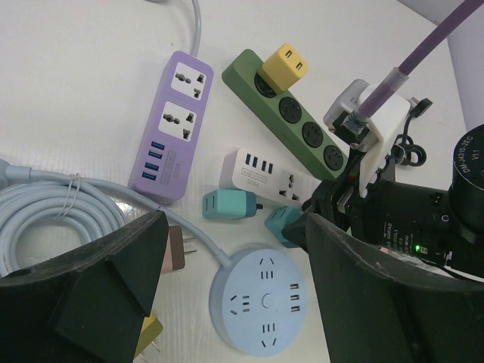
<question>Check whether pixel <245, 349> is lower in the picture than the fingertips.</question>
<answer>Yes.</answer>
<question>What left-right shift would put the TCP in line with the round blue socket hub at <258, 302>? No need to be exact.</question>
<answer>Right: 2cm.</answer>
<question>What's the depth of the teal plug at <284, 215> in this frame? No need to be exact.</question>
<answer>33cm.</answer>
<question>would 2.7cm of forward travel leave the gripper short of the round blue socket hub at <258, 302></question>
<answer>No.</answer>
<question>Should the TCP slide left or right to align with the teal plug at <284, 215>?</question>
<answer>Right.</answer>
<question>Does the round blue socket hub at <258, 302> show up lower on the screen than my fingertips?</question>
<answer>Yes.</answer>
